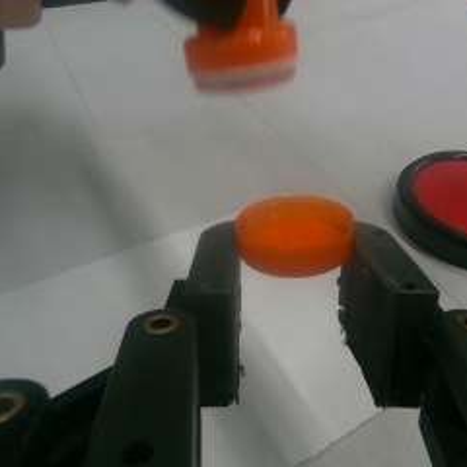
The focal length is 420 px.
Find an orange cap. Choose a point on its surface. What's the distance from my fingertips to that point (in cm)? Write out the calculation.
Where the fingertips would meet: at (287, 257), depth ≈ 11.2 cm
Orange cap: at (242, 57), depth ≈ 8.8 cm
Forward = object depth − fingertip depth = 8.8 − 11.2 = -2.4 cm
Right of the fingertips ≈ -1.1 cm
Down from the fingertips ≈ -4.3 cm
Distance = √(forward² + right² + down²) = √((-2.4)² + (-1.1)² + (-4.3)²) = 5.0 cm
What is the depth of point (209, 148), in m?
0.233
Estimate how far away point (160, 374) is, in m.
0.056
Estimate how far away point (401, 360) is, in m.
0.074
